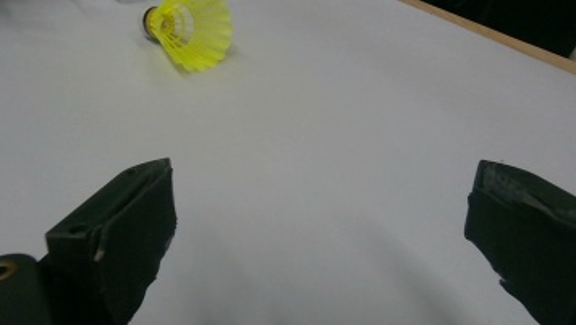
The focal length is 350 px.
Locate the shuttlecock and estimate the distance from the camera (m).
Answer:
(188, 25), 0.278 m

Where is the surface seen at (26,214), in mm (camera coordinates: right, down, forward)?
(-127, 25, 169)

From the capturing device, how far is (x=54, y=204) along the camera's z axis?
0.175m

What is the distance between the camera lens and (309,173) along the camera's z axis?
0.210 metres

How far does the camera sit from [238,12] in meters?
0.372

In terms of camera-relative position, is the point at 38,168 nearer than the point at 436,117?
Yes

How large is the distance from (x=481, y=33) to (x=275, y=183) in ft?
1.097

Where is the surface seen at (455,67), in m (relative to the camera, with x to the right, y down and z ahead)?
(0.157, -0.089, 0.328)

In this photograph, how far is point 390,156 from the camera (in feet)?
0.749

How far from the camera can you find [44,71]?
25.7 cm

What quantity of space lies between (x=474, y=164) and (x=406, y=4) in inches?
11.44

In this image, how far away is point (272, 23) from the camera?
0.360 m

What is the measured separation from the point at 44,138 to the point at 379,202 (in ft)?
0.660

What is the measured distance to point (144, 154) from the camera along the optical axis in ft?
0.678

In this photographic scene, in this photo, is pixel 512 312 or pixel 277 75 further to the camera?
pixel 277 75

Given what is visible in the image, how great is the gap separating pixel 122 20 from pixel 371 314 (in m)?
0.333

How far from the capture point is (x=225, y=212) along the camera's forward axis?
18.3 cm

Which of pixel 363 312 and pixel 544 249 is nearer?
pixel 544 249
